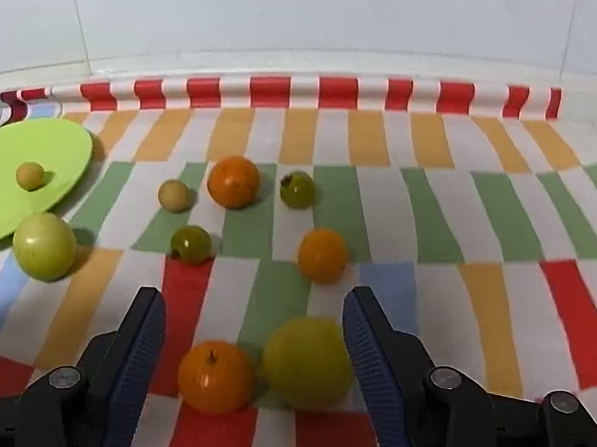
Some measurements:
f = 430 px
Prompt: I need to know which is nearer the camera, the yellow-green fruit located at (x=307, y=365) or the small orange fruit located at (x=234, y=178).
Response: I'd say the yellow-green fruit.

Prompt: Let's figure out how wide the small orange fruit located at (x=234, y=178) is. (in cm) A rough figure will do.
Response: It's about 4 centimetres across.

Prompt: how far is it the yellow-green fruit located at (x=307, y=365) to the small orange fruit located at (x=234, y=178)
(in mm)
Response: I'd say 168 millimetres.

